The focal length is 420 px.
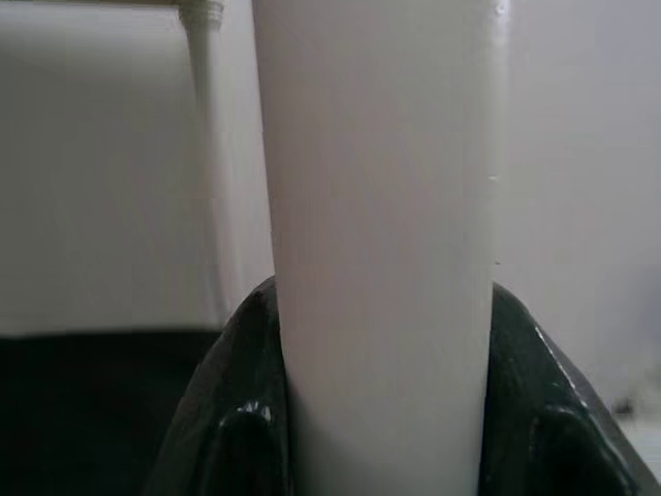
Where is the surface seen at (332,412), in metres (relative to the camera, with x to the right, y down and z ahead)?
(0.000, 0.025, 0.060)

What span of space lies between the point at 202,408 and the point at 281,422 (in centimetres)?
1.1

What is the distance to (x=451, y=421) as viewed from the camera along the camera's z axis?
0.061 meters

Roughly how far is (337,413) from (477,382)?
21 millimetres

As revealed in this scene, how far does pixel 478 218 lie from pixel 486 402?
0.094 ft

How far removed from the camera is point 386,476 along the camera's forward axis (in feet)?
0.200

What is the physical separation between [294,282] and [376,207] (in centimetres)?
1.6

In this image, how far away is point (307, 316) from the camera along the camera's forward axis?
6.0 centimetres

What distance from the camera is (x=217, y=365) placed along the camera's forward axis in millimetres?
62

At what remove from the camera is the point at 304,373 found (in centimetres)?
6.2

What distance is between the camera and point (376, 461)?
2.38 inches

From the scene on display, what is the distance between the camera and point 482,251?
61 millimetres

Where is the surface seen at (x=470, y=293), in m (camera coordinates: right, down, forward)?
(0.020, 0.008, 0.060)

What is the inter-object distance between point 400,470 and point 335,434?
11mm

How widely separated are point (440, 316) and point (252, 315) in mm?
31

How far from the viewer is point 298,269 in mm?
60

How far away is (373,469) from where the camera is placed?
61 mm

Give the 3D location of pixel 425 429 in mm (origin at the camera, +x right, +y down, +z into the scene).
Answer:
(14, 27, 60)
